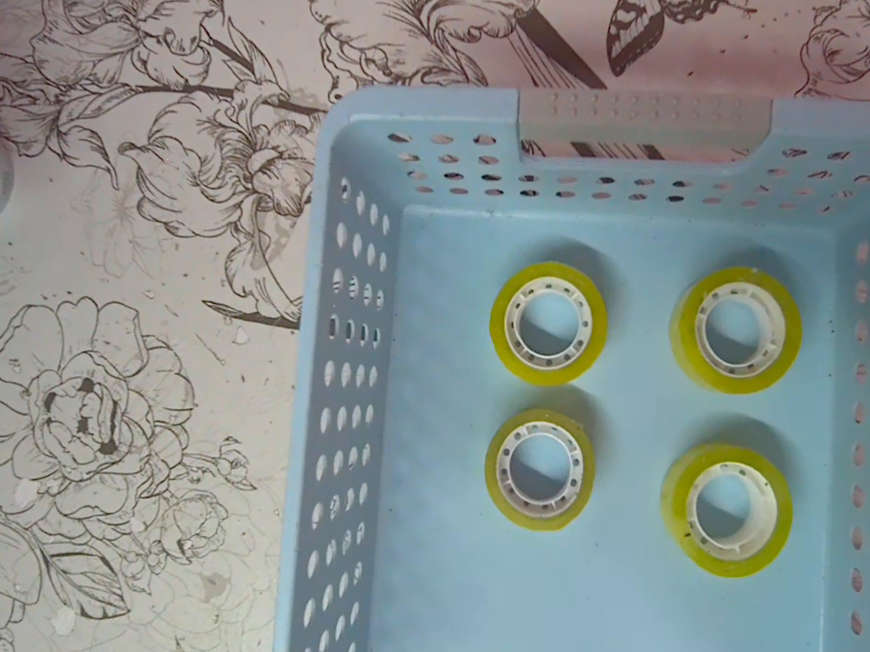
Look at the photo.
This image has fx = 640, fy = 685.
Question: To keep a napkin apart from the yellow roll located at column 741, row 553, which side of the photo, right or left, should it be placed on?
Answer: left

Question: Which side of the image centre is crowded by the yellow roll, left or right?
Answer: right

